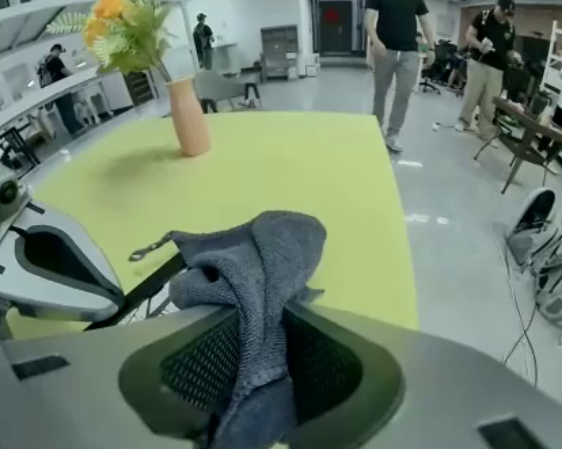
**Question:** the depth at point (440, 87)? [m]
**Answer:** About 3.782 meters.

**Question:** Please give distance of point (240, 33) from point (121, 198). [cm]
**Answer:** About 557.3 centimeters.

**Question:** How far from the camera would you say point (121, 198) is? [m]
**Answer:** About 0.265 meters.

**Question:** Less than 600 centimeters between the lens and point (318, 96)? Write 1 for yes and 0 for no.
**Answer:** 1

